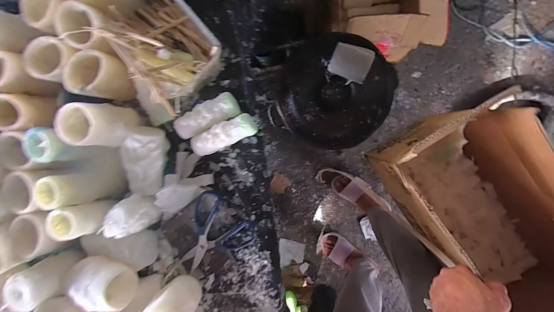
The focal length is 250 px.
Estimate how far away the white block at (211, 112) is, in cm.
41.8
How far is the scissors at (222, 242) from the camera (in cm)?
44.0
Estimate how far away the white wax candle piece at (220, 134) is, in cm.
41.6
